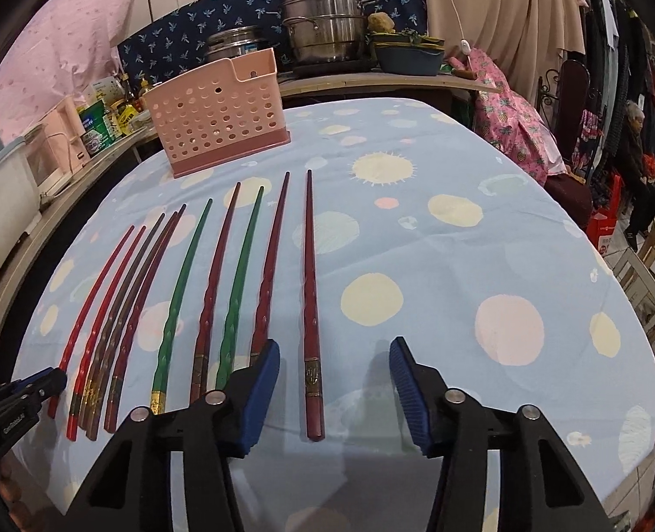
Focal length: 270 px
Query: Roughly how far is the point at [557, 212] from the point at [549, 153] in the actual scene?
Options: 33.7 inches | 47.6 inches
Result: 33.7 inches
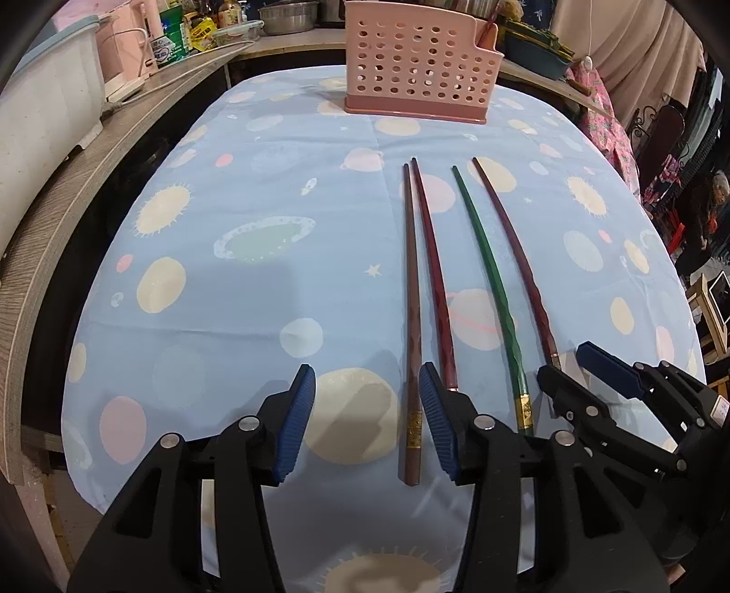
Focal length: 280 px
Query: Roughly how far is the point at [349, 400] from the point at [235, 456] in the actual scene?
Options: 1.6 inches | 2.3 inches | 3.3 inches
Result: 3.3 inches
